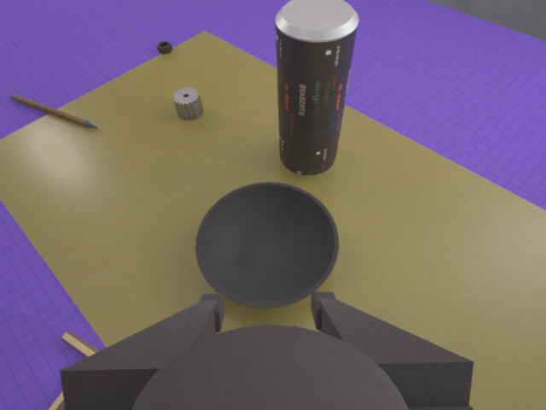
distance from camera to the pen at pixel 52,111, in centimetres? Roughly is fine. around 37 cm
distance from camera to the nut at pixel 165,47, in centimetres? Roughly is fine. around 43 cm
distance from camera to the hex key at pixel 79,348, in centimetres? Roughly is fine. around 23 cm
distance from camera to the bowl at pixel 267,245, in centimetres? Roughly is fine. around 27 cm
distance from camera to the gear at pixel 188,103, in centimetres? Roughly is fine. around 34 cm
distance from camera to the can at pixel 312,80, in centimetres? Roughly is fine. around 23 cm
